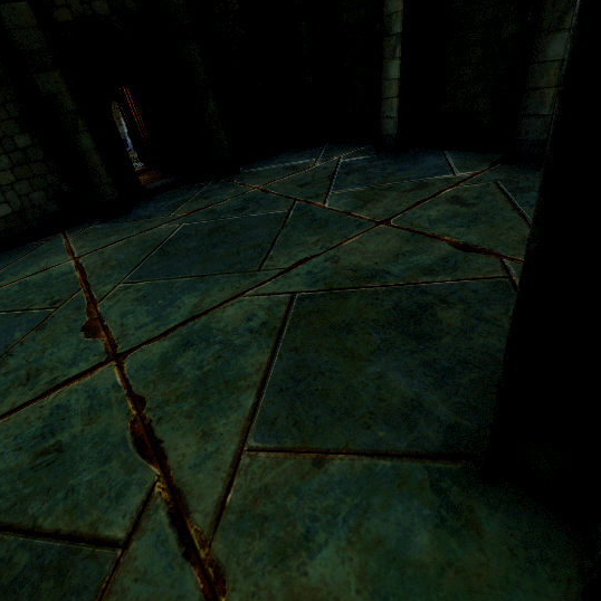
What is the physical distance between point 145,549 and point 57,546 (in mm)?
663

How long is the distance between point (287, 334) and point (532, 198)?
441cm

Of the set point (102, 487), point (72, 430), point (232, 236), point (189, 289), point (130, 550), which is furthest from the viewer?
point (232, 236)

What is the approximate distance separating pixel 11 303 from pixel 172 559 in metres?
5.53

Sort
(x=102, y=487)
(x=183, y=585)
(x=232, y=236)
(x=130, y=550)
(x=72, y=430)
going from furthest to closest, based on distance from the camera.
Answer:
(x=232, y=236) → (x=72, y=430) → (x=102, y=487) → (x=130, y=550) → (x=183, y=585)

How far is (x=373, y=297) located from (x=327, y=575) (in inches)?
108

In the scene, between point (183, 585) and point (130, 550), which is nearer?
point (183, 585)

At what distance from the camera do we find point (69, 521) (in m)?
2.46

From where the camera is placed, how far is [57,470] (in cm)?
284

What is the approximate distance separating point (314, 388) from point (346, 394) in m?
0.29

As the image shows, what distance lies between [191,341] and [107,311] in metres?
1.76

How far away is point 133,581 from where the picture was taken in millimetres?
2095

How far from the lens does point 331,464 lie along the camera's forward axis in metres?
2.53

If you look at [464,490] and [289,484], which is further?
[289,484]

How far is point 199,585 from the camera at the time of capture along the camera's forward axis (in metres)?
2.03

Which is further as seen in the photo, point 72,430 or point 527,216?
point 527,216

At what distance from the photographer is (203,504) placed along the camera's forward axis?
7.97ft

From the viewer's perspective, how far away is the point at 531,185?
592cm

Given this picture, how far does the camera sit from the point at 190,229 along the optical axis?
708 cm

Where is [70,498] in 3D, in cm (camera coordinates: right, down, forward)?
(-175, 151, 261)

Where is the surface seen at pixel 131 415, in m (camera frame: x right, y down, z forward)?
(-1.57, 1.06, 3.22)

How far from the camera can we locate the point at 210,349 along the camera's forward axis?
151 inches

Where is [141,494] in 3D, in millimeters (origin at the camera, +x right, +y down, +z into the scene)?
(-1177, 1427, 2553)
